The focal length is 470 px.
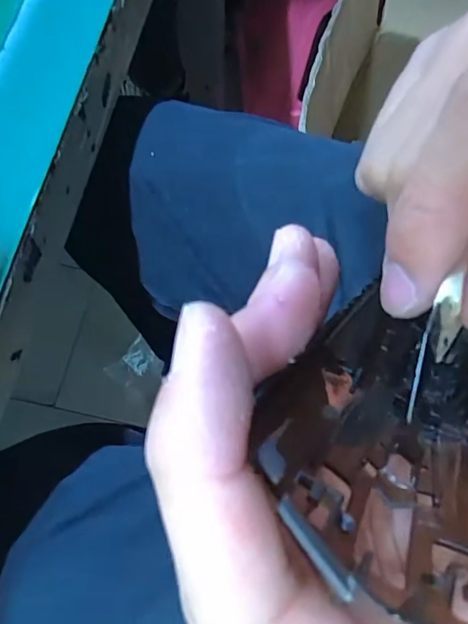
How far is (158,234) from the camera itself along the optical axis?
336mm

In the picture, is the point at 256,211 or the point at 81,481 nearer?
the point at 81,481

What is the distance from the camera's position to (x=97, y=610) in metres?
0.242

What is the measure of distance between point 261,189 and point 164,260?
89 mm

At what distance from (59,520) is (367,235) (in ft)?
0.889

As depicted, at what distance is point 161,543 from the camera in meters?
0.270

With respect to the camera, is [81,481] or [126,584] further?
[81,481]

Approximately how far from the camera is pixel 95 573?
0.820 feet

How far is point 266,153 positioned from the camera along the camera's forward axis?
332mm

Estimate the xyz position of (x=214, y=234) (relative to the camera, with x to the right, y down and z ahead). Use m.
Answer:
(-0.015, -0.057, 0.340)

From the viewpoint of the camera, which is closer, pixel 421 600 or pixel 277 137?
pixel 421 600

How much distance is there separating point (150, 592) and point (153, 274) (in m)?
0.209

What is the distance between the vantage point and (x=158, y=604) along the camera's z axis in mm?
247

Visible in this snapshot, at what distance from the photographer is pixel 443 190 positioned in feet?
0.280

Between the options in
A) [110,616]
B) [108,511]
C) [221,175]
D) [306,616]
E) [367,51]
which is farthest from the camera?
[367,51]

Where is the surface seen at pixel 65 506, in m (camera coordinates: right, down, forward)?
(-0.101, 0.115, 0.278)

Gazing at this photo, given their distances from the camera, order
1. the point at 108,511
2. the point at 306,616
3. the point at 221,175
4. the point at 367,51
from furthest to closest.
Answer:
the point at 367,51 > the point at 221,175 > the point at 108,511 > the point at 306,616

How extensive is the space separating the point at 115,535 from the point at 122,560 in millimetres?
16

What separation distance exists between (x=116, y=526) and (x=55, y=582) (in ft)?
0.132

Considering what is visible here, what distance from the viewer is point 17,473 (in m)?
0.314

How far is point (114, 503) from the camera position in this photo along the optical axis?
285mm

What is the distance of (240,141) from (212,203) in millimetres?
51

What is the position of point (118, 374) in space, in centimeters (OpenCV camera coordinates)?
(-23.6, 12.6, 94.5)
